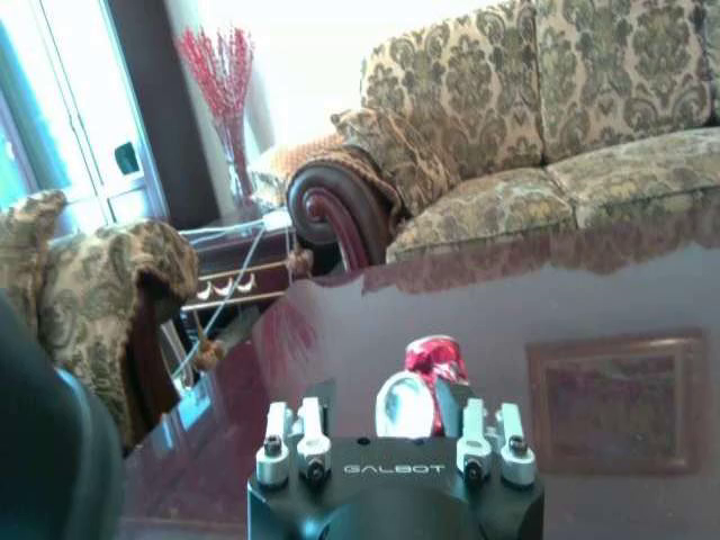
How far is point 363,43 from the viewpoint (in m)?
1.925

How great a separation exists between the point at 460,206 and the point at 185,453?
97.4 cm

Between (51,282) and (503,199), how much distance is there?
1.173 m

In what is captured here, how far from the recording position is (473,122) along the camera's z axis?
1523 mm

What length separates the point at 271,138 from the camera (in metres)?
2.217

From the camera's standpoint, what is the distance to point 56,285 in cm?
82.9

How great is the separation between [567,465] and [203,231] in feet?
5.856

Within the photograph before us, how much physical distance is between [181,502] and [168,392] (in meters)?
0.715

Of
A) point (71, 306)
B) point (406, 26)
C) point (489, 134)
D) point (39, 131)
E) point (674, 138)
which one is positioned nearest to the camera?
point (71, 306)

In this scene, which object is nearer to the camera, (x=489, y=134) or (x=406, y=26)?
(x=489, y=134)

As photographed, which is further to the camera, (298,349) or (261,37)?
(261,37)

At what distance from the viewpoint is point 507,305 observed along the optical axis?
0.437 meters

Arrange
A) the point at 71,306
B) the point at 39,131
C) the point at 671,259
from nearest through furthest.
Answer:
the point at 671,259 → the point at 71,306 → the point at 39,131

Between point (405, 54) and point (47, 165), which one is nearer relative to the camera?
point (405, 54)

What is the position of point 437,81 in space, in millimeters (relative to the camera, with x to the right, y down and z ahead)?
(317, -624, 1559)

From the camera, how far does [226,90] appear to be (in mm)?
2066

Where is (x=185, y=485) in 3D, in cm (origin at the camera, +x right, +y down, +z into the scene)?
(-15.2, 13.4, 31.0)

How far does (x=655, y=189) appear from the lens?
0.891 meters

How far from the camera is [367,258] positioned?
120.3 centimetres

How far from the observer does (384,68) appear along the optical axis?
5.363 feet

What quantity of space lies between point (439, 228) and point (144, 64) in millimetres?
1866

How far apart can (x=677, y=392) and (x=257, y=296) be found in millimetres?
1413

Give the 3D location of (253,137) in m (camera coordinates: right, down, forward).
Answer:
(-0.675, -0.641, 2.253)
